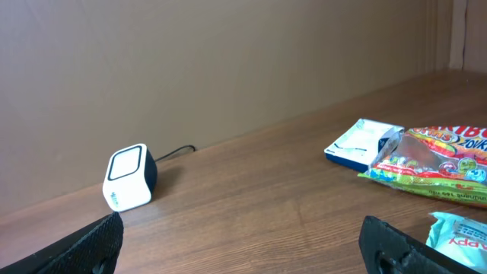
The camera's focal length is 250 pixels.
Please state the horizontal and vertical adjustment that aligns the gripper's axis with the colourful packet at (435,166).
Right: 25.3 cm, down: 9.7 cm
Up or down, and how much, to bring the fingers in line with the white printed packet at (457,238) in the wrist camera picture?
Down: 9.4 cm
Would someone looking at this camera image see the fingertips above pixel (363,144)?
No
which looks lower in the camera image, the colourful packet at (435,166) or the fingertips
The fingertips
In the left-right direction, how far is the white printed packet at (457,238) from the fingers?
Right: 18.3 cm
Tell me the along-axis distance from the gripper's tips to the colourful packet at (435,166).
Approx. 20.5 cm
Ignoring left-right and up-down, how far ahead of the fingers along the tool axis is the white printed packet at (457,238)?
Approx. 8.2 cm
